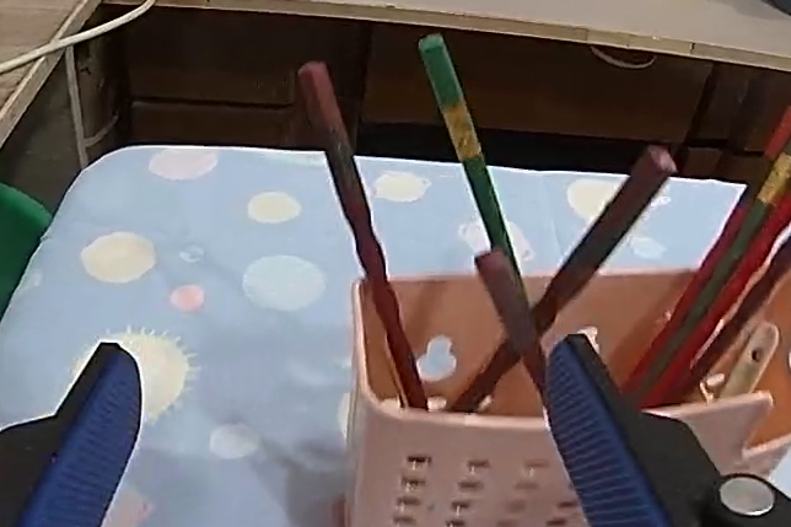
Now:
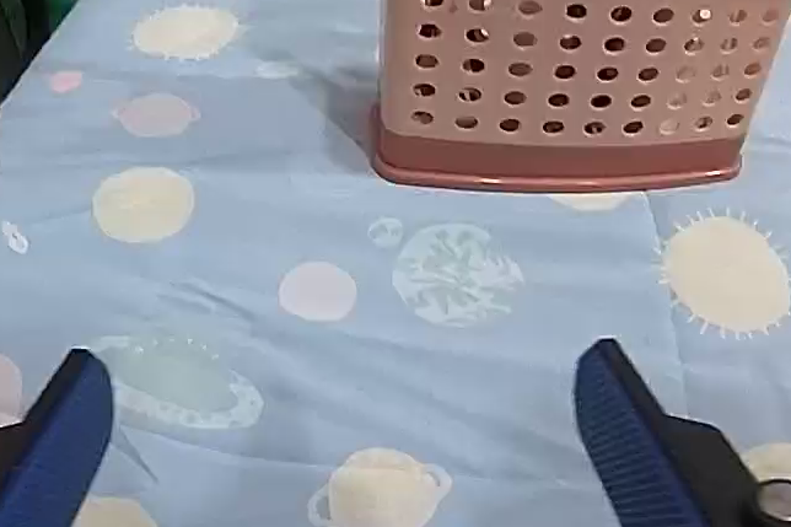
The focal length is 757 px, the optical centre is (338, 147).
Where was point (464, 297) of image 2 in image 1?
out of view
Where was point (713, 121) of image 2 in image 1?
out of view
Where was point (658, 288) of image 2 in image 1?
out of view
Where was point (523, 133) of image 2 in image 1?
out of view
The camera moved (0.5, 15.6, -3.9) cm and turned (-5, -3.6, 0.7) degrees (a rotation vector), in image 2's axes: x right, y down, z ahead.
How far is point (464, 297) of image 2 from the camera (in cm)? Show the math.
In image 1: out of view, so can't triangulate
Depth: about 28.7 cm
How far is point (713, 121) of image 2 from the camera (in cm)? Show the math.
In image 1: out of view, so can't triangulate
Depth: about 31.8 cm
